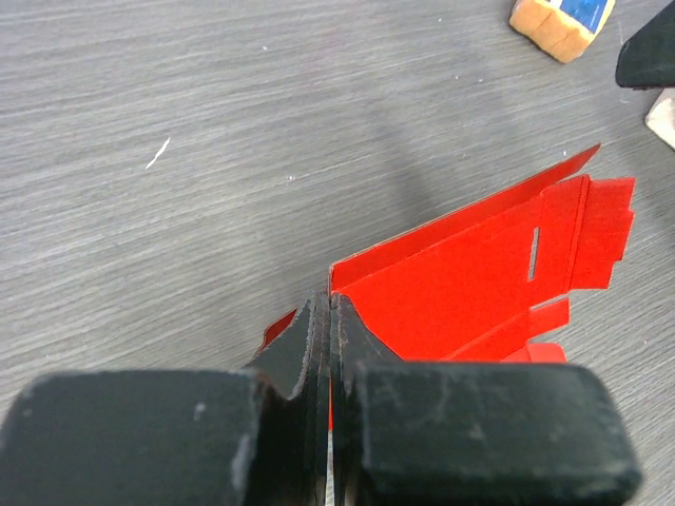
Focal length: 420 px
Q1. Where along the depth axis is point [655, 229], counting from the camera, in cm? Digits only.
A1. 33.4

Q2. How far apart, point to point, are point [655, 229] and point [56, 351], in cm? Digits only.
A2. 43.1

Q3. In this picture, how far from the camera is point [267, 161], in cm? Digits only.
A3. 27.5

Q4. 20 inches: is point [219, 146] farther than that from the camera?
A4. nope

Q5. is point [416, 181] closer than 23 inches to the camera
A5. yep

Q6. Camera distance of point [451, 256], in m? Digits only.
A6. 0.196

